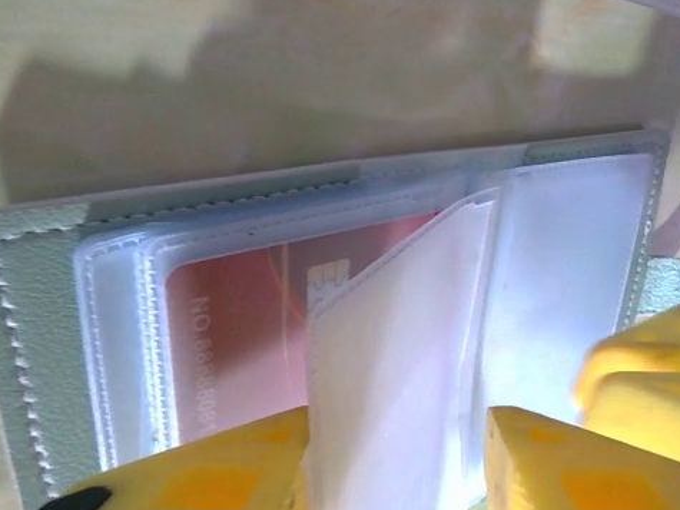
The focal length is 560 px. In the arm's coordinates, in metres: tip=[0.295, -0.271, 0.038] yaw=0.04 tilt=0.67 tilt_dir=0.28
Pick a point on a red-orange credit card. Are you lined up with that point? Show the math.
Red-orange credit card: at (236, 338)
Going straight down, the gripper lands at: (380, 375)
Error right in the picture ~ -0.023 m
Error up in the picture ~ 0.013 m
Picture right, in the arm's axes = (cos(yaw), sin(yaw)) = (cos(0.04), sin(0.04)) = (0.999, 0.040)
Picture up, in the arm's axes = (-sin(yaw), cos(yaw)) = (-0.040, 0.999)
Move = error right * picture right + error up * picture up = -0.023 * (0.999, 0.040) + 0.013 * (-0.040, 0.999) = (-0.023, 0.012) m
Goal = tip + move = (0.295, -0.271) + (-0.023, 0.012) = (0.272, -0.259) m
Distance to move = sqrt((-0.023)**2 + 0.012**2) = 0.026 m
Lined up (within 0.02 m)? 0.026 >= 0.02, so no
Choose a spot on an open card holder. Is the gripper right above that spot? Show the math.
Open card holder: at (29, 295)
Going straight down, the gripper lands at: (380, 375)
Error right in the picture ~ -0.048 m
Error up in the picture ~ 0.025 m
Picture right, in the arm's axes = (cos(yaw), sin(yaw)) = (cos(0.04), sin(0.04)) = (0.999, 0.040)
Picture up, in the arm's axes = (-sin(yaw), cos(yaw)) = (-0.040, 0.999)
Move = error right * picture right + error up * picture up = -0.048 * (0.999, 0.040) + 0.025 * (-0.040, 0.999) = (-0.049, 0.023) m
Goal = tip + move = (0.295, -0.271) + (-0.049, 0.023) = (0.246, -0.248) m
Distance to move = sqrt((-0.049)**2 + 0.023**2) = 0.054 m
Lined up (within 0.02 m)? 0.054 >= 0.02, so no
